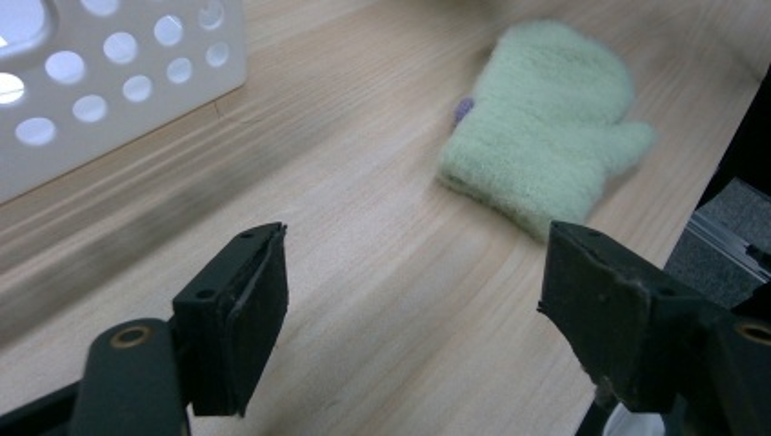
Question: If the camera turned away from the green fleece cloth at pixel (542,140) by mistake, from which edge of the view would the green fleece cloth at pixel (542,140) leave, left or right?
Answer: Right

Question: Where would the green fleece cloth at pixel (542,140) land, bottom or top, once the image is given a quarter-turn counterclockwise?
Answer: Top

